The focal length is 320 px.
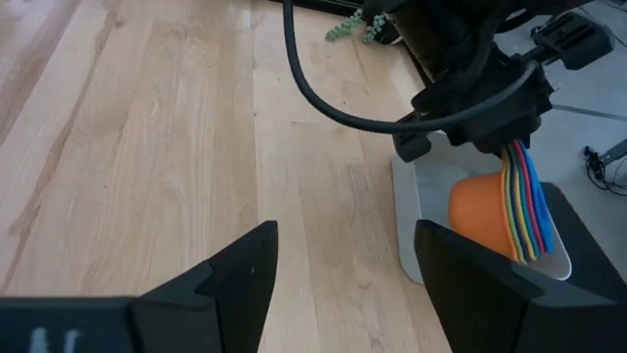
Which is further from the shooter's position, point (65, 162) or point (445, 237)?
point (65, 162)

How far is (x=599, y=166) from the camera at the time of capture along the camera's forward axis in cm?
205.4

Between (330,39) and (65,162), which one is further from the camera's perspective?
(330,39)

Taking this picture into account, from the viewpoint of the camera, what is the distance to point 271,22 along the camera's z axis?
0.537 m

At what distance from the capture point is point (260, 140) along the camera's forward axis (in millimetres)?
379

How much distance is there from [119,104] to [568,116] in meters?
3.029

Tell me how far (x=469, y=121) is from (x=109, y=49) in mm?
425

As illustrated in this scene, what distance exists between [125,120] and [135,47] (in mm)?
130

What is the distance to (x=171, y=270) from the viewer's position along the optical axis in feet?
0.884

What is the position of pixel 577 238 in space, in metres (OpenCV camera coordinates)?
(1.377, 0.313, 1.644)

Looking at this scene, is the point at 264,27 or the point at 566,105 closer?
the point at 264,27

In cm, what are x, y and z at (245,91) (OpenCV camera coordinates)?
(-9.1, -11.6, 42.2)

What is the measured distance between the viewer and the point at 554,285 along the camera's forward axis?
6.2cm

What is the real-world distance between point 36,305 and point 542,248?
342 millimetres

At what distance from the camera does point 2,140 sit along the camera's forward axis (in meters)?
0.293

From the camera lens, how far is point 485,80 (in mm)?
244

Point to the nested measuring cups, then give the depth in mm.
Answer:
[495, 221], 289 mm

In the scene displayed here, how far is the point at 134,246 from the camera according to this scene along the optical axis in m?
0.272
